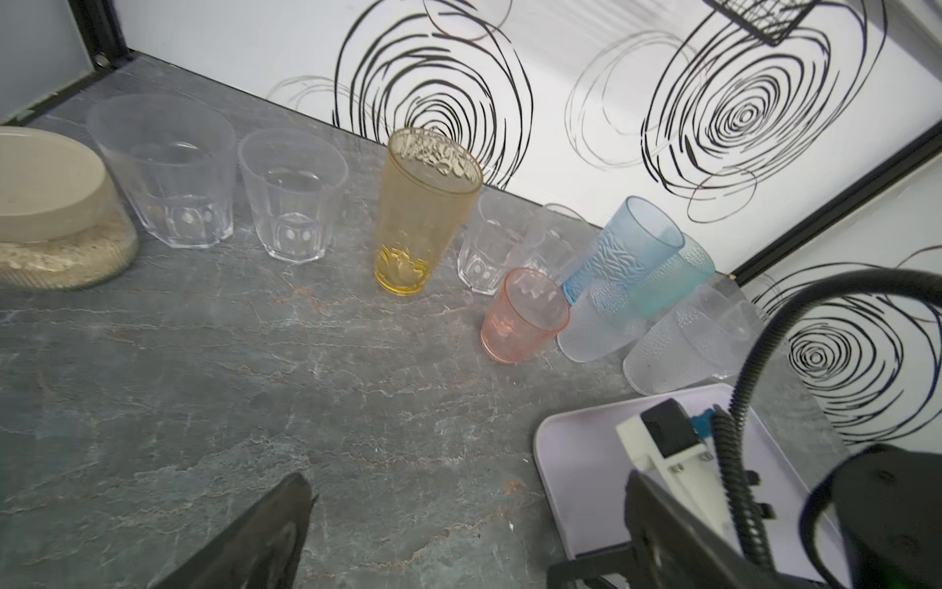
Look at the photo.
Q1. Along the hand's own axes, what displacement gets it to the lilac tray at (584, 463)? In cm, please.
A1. 11.7 cm right, 19.4 cm down and 16.1 cm forward

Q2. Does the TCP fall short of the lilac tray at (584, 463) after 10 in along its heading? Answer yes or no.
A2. no

